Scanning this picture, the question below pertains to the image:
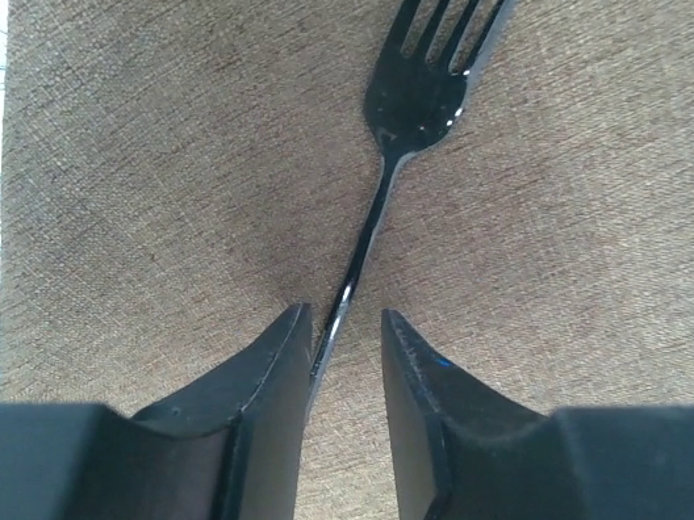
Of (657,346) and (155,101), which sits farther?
(657,346)

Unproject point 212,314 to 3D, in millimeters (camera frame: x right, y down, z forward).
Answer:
(-41, 17, 157)

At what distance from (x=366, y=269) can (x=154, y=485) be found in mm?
109

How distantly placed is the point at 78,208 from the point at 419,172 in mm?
94

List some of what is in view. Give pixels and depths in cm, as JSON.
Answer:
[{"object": "brown weave", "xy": [136, 135], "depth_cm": 13.2}, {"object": "fork", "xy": [401, 122], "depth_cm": 12.7}]

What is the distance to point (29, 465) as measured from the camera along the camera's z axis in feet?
0.103

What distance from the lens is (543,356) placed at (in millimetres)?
162

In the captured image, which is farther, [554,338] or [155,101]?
[554,338]

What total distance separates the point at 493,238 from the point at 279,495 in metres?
0.088

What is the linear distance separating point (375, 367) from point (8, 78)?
0.420 ft

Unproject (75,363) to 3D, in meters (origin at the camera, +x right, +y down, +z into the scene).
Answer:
(-0.088, 0.034, 0.167)

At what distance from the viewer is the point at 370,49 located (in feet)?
0.398

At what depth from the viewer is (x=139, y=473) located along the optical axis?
0.040 meters

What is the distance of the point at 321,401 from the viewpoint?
17.2 centimetres

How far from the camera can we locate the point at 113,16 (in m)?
0.119

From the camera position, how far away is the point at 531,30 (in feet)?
0.390

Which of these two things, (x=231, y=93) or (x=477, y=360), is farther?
(x=477, y=360)

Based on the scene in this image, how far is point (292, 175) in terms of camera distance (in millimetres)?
136
